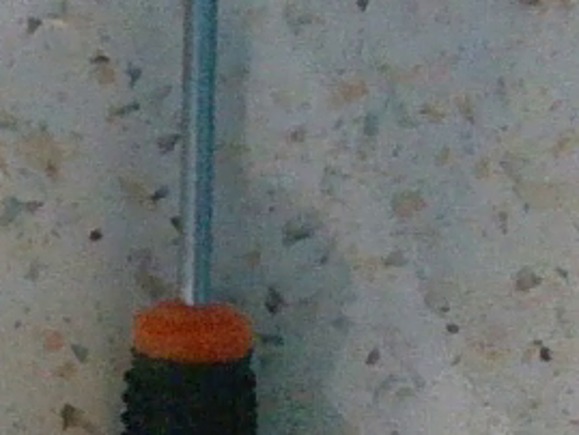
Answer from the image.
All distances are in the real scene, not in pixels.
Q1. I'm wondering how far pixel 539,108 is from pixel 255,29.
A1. 3.0 centimeters

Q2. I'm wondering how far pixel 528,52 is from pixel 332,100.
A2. 2.0 centimeters

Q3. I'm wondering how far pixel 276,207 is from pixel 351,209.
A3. 0.8 centimeters

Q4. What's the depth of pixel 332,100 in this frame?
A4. 8.6 centimeters

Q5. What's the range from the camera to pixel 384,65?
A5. 8.6 centimeters

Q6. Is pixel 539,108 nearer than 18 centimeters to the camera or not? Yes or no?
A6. Yes

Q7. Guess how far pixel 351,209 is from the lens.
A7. 8.7 centimeters

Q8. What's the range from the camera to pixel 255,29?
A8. 8.3 centimeters

